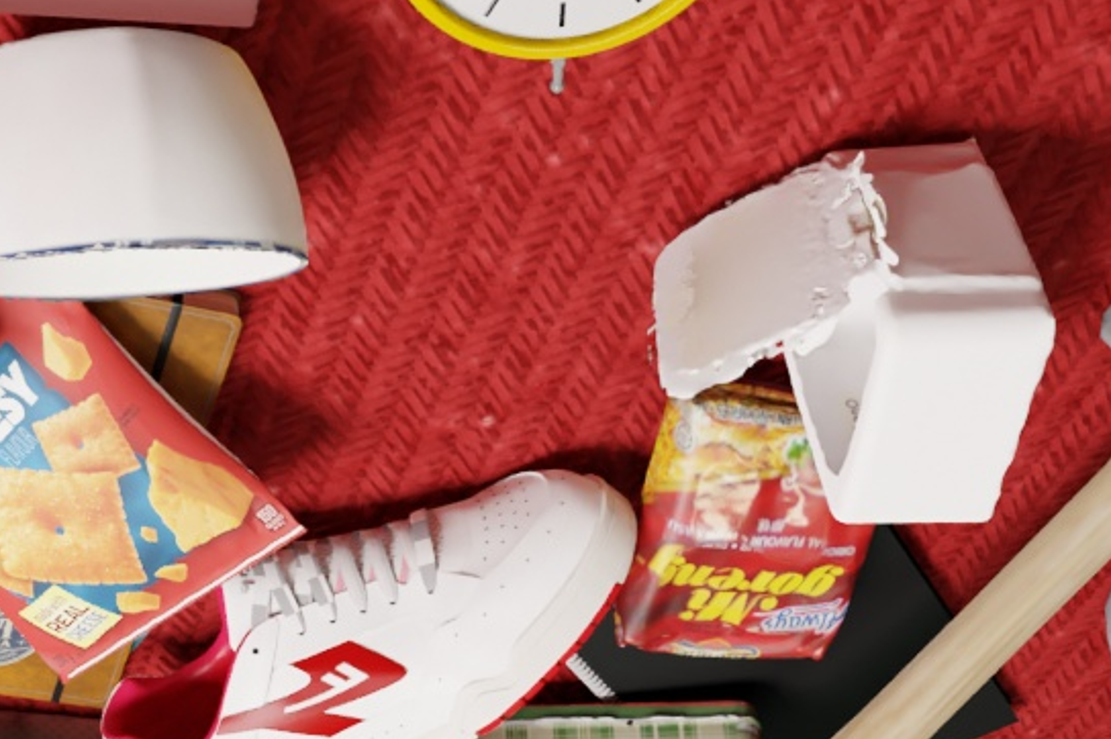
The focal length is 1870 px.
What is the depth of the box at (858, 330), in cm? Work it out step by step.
Edge pixels: (654, 332), (1055, 332)
Real size ≈ 13.6 cm
Size in the image = 1055 − 654 = 401 px
Depth = focal length × real size ÷ size in the image = 1870 × 13.6 ÷ 401 = 63.4 cm
